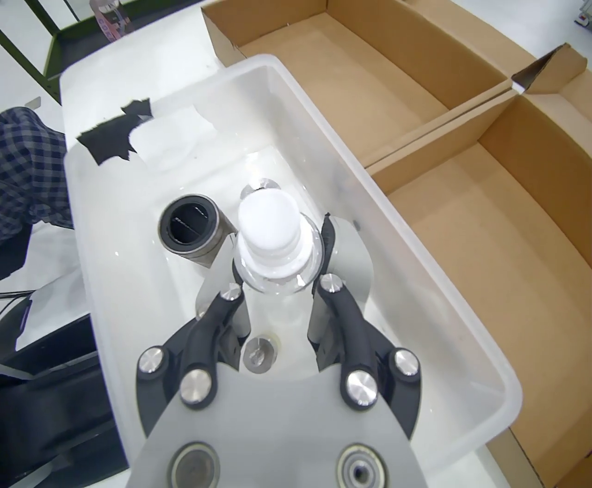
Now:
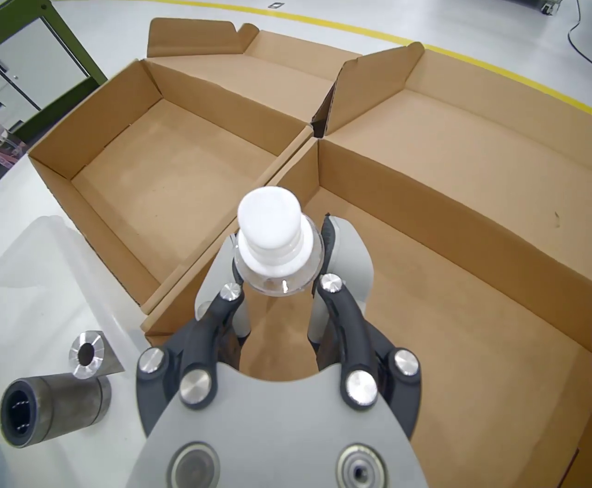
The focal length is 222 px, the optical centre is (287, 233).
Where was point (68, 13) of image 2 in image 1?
out of view
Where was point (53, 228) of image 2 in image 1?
[272, 72]
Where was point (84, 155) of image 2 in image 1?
[242, 35]
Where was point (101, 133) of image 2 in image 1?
[265, 20]
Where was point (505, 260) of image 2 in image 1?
out of view
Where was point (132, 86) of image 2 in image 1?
out of view
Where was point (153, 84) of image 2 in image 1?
out of view
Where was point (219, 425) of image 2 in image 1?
on the gripper
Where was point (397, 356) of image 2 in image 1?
on the gripper
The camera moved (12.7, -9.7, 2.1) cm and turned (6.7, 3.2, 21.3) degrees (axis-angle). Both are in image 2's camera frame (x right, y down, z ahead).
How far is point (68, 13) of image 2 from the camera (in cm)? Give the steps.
Match in image 1: out of view, so can't triangulate
Depth by eye: about 306.7 cm
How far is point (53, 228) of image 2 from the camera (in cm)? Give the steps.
Match in image 1: (272, 72)
Lens distortion: too large to triangulate
Depth by eye: about 17.6 cm
